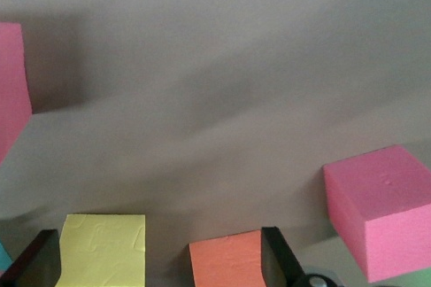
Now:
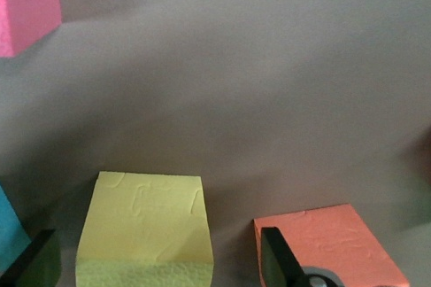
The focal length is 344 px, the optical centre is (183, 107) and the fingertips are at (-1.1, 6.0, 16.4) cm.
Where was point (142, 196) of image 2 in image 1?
[99, 234]
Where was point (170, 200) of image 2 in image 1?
[119, 237]
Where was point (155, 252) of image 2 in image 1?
[104, 279]
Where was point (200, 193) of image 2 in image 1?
[142, 230]
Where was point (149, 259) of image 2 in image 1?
[99, 285]
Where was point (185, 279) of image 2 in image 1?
out of view
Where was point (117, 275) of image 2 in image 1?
out of view
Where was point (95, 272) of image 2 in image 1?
out of view
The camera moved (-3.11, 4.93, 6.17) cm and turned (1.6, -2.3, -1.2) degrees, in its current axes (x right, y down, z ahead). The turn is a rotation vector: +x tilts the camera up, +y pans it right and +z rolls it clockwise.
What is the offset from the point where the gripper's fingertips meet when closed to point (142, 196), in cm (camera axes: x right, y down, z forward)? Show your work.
In image 1: (99, 234)
Lens distortion: small
With the camera's turn undone = (99, 234) rotated by (-1.6, 2.3, 1.2) degrees = (110, 242)
Parallax in y = 242 - 196 = 46 px
Pixels from centre = 242 - 107 = 135 px
Depth = (focal length · move down - pixels from centre · move ahead) / parallax = (344 · 4.93 - 135 · 6.17) / 46 = (1695.92 - 832.95) / 46 = 862.97 / 46 = 18.8 cm
Right of the camera = (x - centre x) · depth / focal length = (142 - 183) · 18.8 / 344 = -2.2 cm
Down from the camera = (y - centre y) · depth / focal length = (196 - 107) · 18.8 / 344 = 4.9 cm
From the fingertips = (right, down, depth) - fingertips = (-2.2, 4.9, 18.8) - (-1.1, 6.0, 16.4) = (-1.1, -1.1, 2.4) cm
Between the fingers? no
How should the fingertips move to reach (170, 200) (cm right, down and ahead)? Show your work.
In image 1: (119, 237)
Lens distortion: small
With the camera's turn undone = (119, 237) rotated by (-1.6, 2.3, 1.2) degrees = (130, 246)
Parallax in y = 246 - 200 = 46 px
Pixels from centre = 246 - 107 = 139 px
Depth = (focal length · move down - pixels from centre · move ahead) / parallax = (344 · 4.93 - 139 · 6.17) / 46 = (1695.92 - 857.63) / 46 = 838.29 / 46 = 18.2 cm
Right of the camera = (x - centre x) · depth / focal length = (170 - 183) · 18.2 / 344 = -0.7 cm
Down from the camera = (y - centre y) · depth / focal length = (200 - 107) · 18.2 / 344 = 4.9 cm
From the fingertips = (right, down, depth) - fingertips = (-0.7, 4.9, 18.2) - (-1.1, 6.0, 16.4) = (0.4, -1.1, 1.8) cm
Between the fingers? no
